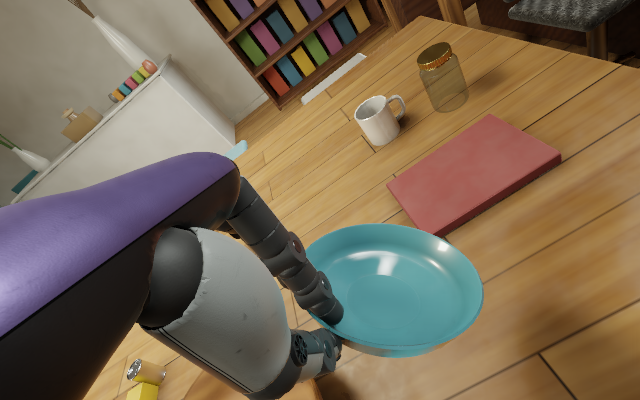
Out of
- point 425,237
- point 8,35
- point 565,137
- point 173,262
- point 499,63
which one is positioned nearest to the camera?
point 173,262

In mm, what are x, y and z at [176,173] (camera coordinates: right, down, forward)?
(-67, -12, 147)

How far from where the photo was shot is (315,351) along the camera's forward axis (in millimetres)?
198

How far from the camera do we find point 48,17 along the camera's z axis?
3085 millimetres

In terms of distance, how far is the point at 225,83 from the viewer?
3.818 m

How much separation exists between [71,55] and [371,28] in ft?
10.367

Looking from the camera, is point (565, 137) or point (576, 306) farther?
point (565, 137)

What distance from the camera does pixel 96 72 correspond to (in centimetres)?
344.3

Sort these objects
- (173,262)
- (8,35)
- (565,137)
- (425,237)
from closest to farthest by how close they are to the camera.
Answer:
(173,262), (425,237), (565,137), (8,35)

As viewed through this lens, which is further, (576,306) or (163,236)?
(576,306)

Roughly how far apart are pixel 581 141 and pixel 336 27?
3.216 meters

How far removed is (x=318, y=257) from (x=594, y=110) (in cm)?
56.7

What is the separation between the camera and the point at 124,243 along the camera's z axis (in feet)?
0.328

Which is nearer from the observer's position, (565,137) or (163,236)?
(163,236)

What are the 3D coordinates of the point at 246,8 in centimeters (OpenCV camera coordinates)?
(-69.5, -181.0, 296.7)

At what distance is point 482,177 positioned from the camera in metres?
0.568

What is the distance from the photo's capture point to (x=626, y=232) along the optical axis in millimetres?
420

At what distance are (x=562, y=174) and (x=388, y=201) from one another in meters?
0.309

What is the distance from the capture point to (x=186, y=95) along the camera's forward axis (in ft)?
10.286

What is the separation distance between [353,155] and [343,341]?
0.666 meters

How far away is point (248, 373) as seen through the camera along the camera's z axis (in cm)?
14.3

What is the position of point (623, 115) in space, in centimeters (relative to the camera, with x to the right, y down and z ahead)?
(50.1, -13.9, 51.8)

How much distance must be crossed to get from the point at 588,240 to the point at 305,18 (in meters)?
3.617
